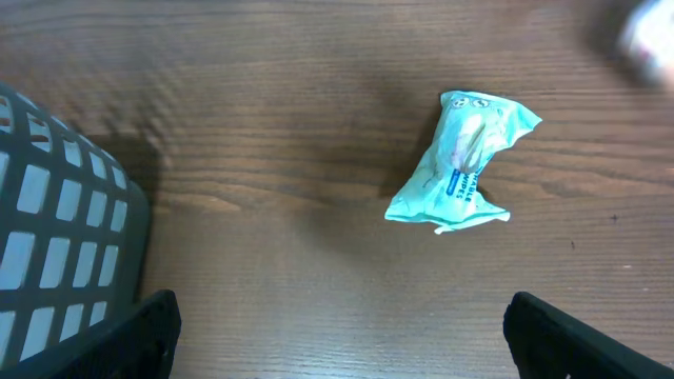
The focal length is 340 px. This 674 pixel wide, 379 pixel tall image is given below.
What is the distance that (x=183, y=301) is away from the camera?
26.7 cm

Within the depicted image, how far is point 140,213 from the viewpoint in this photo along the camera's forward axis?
0.27m

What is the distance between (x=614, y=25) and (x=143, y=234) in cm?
43.5

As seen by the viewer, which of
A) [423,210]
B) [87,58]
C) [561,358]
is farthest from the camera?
[87,58]

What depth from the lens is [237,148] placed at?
29.5 centimetres

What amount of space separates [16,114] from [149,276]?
153mm

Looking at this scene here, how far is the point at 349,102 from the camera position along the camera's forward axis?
29.6 centimetres

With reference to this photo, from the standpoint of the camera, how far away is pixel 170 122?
307mm

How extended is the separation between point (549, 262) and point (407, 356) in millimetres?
125

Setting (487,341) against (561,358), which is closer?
(561,358)

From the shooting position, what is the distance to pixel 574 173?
0.27 meters

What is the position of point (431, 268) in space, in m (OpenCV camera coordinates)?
(0.069, 0.059, 0.257)

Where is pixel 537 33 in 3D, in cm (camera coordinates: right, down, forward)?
(17.4, -13.9, 29.8)

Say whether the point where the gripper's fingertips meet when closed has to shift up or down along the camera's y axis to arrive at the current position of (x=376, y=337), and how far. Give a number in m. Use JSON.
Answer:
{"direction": "down", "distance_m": 0.073}

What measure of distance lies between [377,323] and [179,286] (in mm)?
157

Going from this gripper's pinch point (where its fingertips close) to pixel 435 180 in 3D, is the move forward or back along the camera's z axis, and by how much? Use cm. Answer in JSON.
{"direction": "forward", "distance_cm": 13.6}

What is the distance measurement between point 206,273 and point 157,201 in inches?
3.04

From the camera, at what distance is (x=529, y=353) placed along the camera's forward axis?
0.282 ft

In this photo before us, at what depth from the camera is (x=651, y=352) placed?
231mm

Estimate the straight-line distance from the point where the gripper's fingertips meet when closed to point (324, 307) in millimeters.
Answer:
170

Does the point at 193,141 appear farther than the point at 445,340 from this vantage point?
Yes

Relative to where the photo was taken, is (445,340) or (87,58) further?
(87,58)

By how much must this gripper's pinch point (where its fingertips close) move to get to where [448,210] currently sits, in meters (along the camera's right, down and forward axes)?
(0.073, -0.021, 0.132)

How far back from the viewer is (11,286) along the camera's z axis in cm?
15.6

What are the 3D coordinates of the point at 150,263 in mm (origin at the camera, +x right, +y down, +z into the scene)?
(-154, 60, 276)

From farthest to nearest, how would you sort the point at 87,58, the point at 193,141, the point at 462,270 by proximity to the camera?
the point at 87,58 > the point at 193,141 > the point at 462,270
